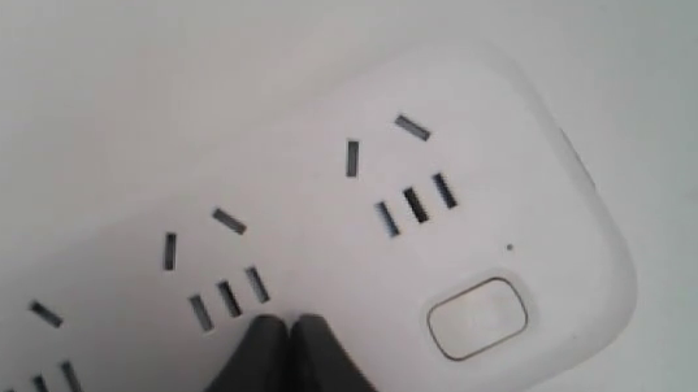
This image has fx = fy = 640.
Operator: Find the distance between the end switch and the camera. Give it in centimetres. Roughly is fine. Digits only.
Robot: 13
Operator: how long the end switch is, in centimetres? Roughly is fine. Digits only.
Robot: 2
Operator: Is the end switch small enough across to fit a 2.7 centimetres opening? (yes/no)
Robot: yes
